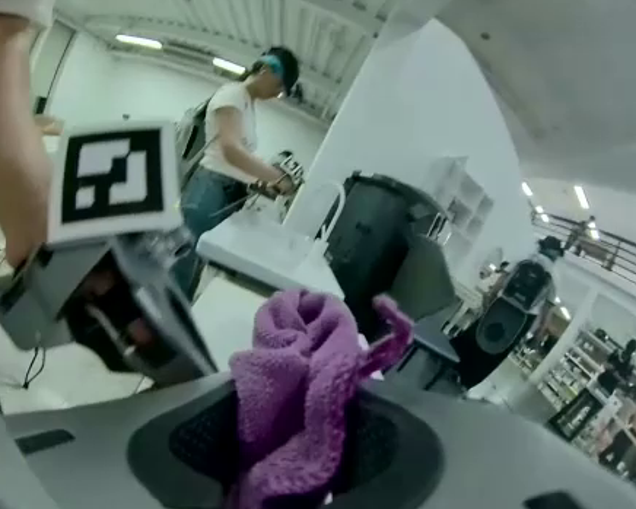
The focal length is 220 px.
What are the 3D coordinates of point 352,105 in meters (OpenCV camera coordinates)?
(0.254, -1.004, 1.344)

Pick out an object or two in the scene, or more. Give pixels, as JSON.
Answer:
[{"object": "cloth", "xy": [295, 390]}]

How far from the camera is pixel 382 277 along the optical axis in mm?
1179

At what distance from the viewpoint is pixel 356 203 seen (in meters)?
1.29

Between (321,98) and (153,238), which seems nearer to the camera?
(153,238)

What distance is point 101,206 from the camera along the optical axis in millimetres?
66

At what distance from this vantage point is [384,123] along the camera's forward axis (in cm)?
153.4

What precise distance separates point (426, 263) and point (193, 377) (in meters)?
0.99

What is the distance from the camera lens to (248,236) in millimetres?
763

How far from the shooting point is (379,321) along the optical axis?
1.28 meters

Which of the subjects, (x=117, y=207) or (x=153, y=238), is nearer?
(x=117, y=207)

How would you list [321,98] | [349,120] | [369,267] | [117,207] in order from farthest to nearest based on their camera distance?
[321,98]
[349,120]
[369,267]
[117,207]

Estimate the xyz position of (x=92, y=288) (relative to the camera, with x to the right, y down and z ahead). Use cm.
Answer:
(-11.0, 1.6, 7.5)

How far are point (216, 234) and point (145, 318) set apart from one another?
0.59 m

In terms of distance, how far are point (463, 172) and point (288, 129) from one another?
2873mm

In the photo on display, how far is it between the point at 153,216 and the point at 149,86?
481.3 centimetres

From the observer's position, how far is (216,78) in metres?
2.88

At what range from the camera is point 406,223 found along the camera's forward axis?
1.11 metres
